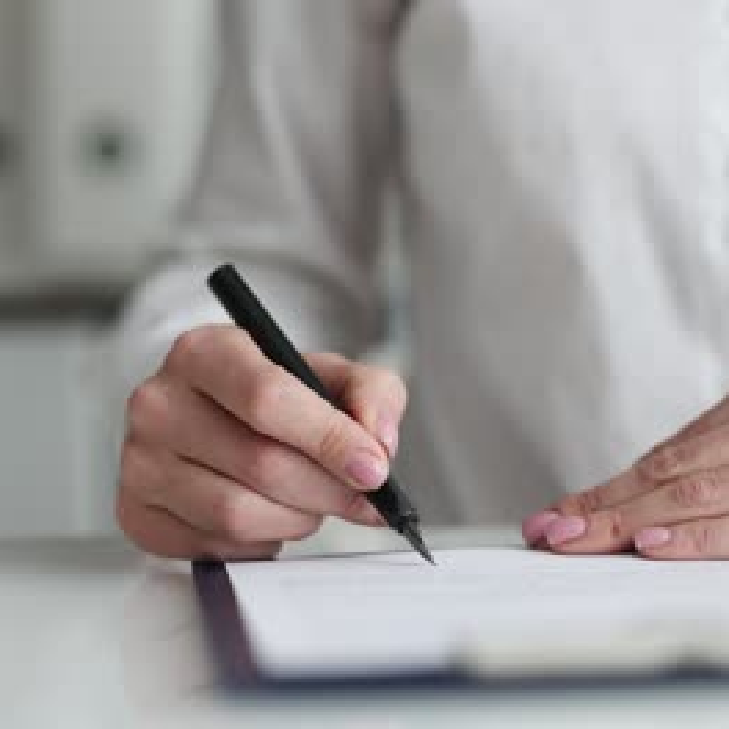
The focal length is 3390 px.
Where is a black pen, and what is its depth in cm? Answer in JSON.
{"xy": [305, 374], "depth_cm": 102.9}
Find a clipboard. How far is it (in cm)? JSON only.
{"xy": [633, 661], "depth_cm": 83.4}
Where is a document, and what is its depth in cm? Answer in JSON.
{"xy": [608, 614], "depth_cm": 88.5}
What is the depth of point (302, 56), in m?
1.326
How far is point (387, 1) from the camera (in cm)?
131.7
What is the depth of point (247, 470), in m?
1.025
